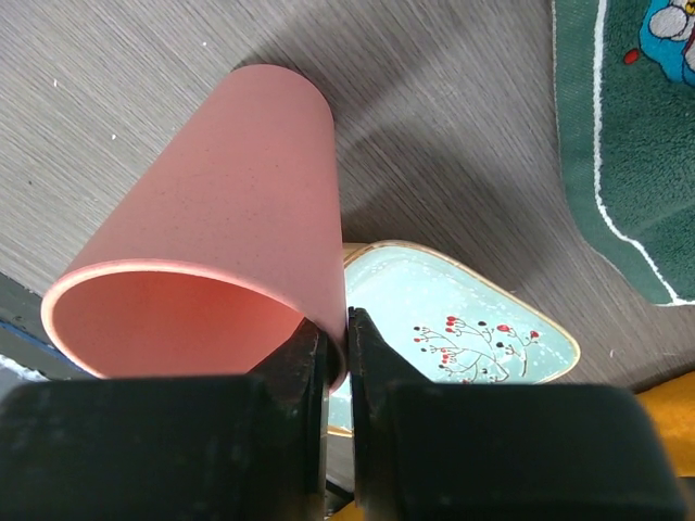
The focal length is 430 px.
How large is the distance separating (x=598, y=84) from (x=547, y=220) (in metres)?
0.080

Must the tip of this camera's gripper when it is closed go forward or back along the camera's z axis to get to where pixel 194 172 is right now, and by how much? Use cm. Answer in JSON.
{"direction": "back", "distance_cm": 3.2}

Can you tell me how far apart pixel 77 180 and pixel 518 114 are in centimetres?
24.7

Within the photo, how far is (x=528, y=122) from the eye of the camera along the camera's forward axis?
0.199 meters

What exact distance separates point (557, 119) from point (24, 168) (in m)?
0.291

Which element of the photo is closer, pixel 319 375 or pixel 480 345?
pixel 319 375

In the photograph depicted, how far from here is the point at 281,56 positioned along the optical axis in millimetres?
192

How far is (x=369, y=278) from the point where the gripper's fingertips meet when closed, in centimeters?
6.6

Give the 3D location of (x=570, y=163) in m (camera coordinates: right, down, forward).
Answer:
(0.100, -0.044, 0.191)

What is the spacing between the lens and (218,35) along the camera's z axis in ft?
0.620

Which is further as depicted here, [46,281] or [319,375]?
[46,281]

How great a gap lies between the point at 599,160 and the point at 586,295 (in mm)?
113

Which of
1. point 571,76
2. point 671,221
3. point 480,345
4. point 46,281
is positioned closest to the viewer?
point 571,76

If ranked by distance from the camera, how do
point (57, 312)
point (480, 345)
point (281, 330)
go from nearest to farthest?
point (57, 312) < point (281, 330) < point (480, 345)

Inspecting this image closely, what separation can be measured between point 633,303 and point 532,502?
11.31 inches

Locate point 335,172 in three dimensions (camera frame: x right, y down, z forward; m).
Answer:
(-0.006, -0.034, 0.166)

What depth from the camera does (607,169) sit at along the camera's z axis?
17.9cm

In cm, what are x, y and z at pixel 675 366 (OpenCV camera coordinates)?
(23.0, 7.5, 29.6)

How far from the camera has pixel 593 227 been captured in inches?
8.07

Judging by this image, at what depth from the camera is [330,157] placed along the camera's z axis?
16.8 cm

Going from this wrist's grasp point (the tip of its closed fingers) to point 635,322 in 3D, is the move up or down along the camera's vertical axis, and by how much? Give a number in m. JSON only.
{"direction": "down", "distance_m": 0.023}

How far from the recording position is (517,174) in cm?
21.7

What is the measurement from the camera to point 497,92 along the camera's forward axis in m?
0.192

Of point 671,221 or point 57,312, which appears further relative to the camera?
point 671,221

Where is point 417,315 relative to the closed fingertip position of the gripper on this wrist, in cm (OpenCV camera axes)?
(4.1, 1.3, 9.2)

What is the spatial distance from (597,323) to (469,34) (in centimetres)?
20.5

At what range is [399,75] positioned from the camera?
19.2cm
